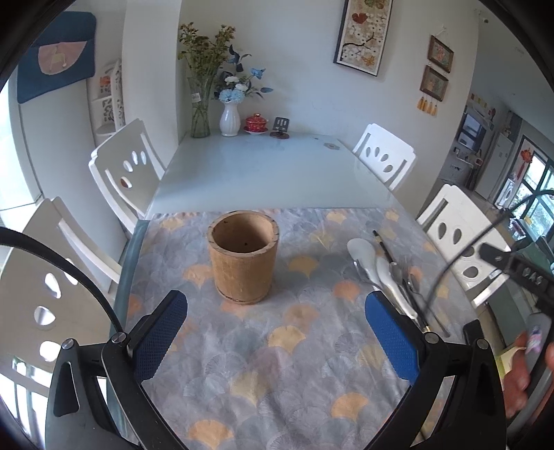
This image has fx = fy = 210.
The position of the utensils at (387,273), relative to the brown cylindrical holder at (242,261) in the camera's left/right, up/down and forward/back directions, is 0.281 m right, 0.054 m down and 0.151 m forward.
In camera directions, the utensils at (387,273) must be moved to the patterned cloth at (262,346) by 0.259 m left, 0.081 m down and 0.123 m back.
